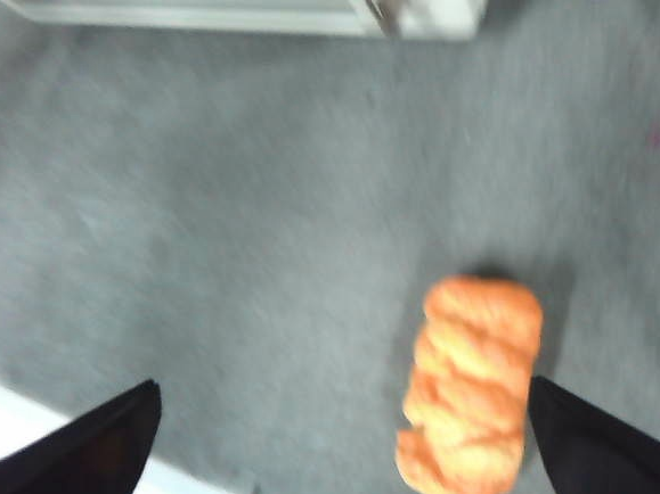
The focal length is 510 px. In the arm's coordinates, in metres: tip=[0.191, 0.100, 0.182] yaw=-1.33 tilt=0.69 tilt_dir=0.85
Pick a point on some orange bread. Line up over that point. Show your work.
Orange bread: at (471, 390)
Going straight down, the gripper lands at: (460, 383)
Offset right in the image ≈ 0.004 m
Offset up in the image ≈ -0.003 m
Image right, in the arm's axes = (cos(yaw), sin(yaw)) = (cos(-1.33), sin(-1.33)) = (0.238, -0.971)
Image up, in the arm's axes = (-sin(yaw), cos(yaw)) = (0.971, 0.238)
Move = offset right · image right + offset up · image up = 0.004 · (0.238, -0.971) + (-0.003) · (0.971, 0.238) = (-0.002, -0.005) m
New position = tip + move = (0.191, 0.100) + (-0.002, -0.005) = (0.189, 0.095) m
Distance to move = √((-0.002)² + (-0.005)²) = 0.005 m
Lined up before moving (within 0.02 m)? 0.005 < 0.02, so yes
